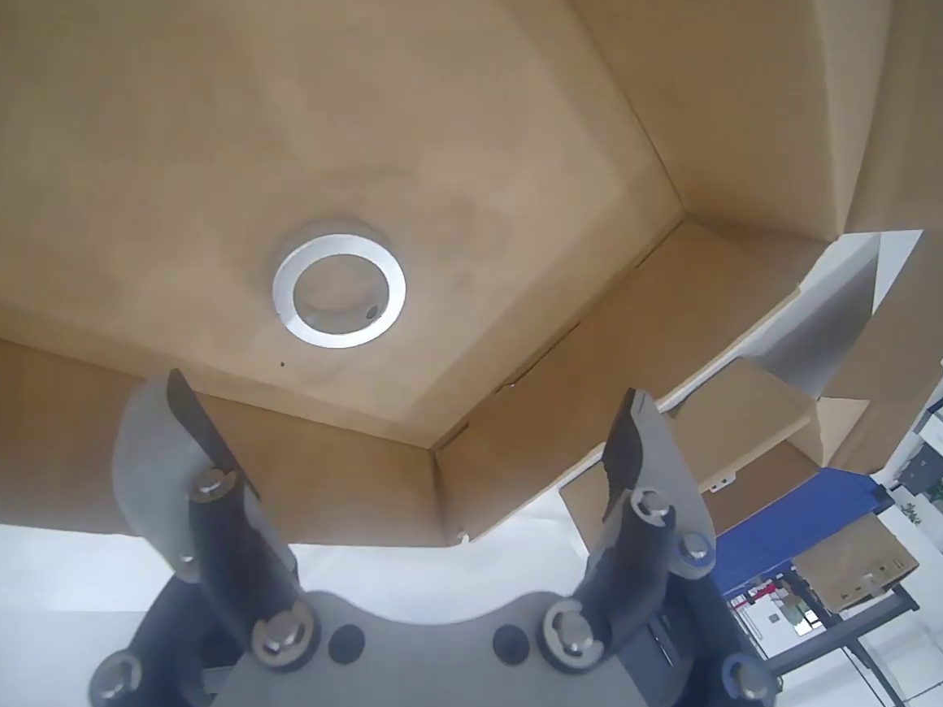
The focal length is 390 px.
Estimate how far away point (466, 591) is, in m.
0.56
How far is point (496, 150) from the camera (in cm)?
14.4
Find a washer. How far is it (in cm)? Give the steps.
Pixel: (347, 328)
Endpoints: (304, 341), (376, 234)
Size in pixels = √((376 − 304)² + (341 − 234)²) = 129 px
Actual size ≈ 5.1 cm
Distance from the camera = focal length × actual size / size in pixels = 390 × 5.1 / 129 = 15.4 cm
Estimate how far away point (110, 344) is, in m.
0.15
